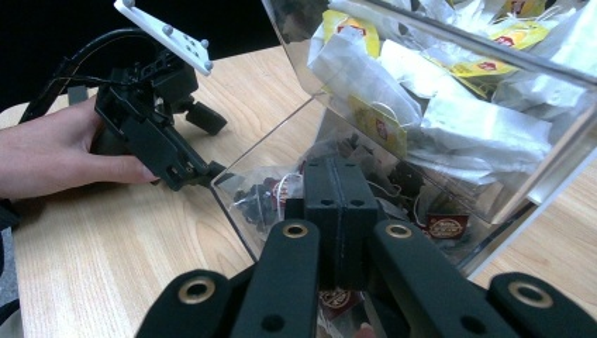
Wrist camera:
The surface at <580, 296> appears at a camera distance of 24.2 centimeters.
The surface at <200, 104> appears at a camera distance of 32.8 centimeters.
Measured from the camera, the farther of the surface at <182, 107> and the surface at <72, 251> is the surface at <182, 107>.
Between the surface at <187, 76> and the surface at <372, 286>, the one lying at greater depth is the surface at <187, 76>.
